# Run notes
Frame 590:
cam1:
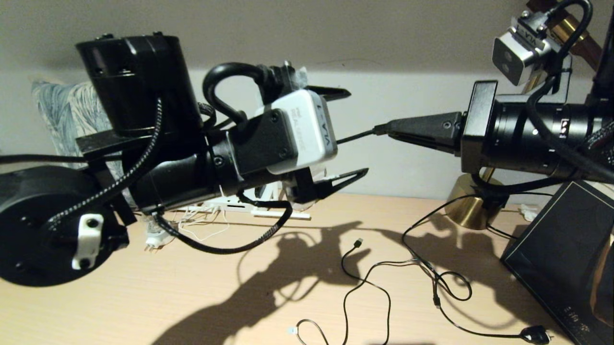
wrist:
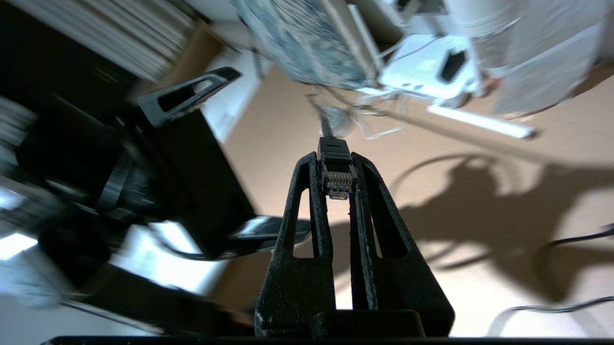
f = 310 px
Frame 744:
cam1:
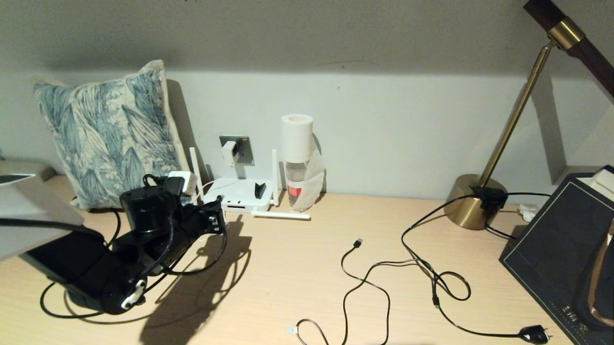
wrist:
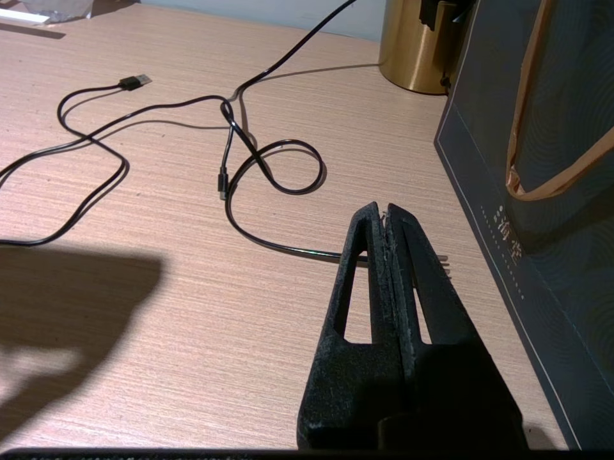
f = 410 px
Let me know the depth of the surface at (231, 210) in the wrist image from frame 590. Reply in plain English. Roughly 0.219 metres from the viewpoint.
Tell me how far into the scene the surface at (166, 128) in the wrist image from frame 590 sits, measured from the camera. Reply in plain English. Roughly 0.194 metres.
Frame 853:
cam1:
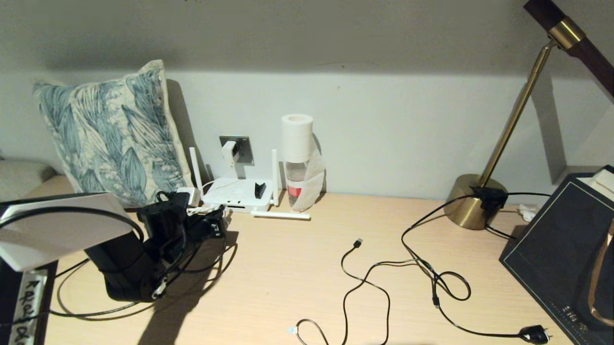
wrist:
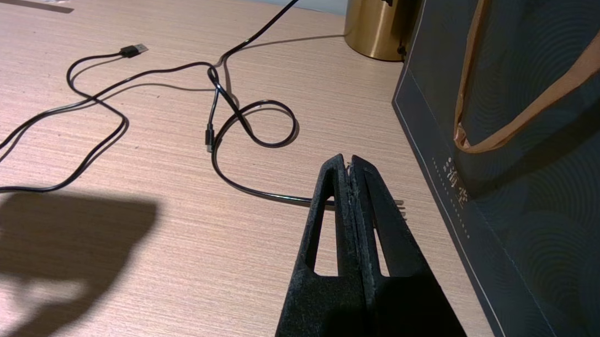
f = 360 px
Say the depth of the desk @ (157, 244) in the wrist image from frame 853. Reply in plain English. 0.290 metres, roughly.
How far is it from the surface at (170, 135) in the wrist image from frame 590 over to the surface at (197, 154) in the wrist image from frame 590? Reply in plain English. 0.021 metres
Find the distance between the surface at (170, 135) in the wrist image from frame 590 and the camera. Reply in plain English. Close to 0.195 metres.
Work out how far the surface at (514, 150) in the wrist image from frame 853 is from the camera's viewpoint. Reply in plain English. Approximately 0.223 metres.
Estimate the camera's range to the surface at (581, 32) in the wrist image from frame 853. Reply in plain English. Looks like 0.168 metres.
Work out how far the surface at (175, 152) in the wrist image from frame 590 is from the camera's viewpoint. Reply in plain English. Looks like 0.197 metres.
